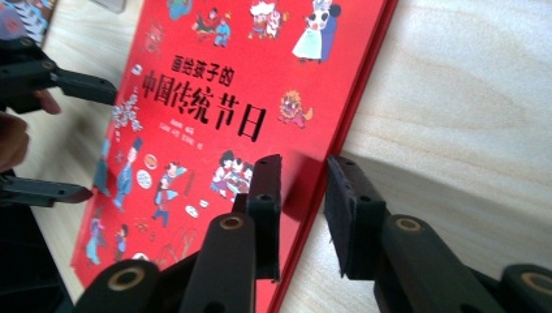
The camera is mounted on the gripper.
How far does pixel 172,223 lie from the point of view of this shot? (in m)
0.157 meters.

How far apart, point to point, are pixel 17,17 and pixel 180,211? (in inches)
14.9 inches.

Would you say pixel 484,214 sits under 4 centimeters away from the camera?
No.

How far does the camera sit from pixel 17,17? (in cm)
34.3 centimeters.

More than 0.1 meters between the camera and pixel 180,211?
Yes.

